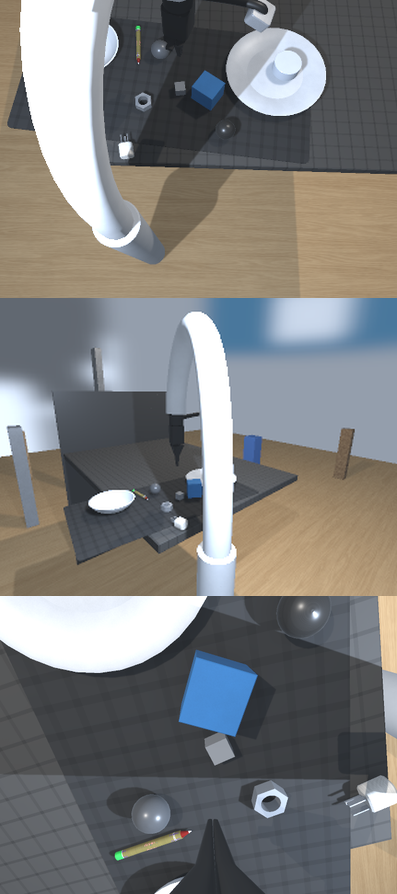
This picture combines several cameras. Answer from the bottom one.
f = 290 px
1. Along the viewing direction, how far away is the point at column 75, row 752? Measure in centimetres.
29.1 cm
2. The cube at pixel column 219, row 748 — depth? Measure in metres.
0.268 m
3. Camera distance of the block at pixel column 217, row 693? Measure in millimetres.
214 mm
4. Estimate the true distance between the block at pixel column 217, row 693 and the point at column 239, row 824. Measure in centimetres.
17.7 cm
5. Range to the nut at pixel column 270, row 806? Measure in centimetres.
31.2 cm
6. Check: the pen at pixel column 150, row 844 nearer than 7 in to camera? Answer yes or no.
no
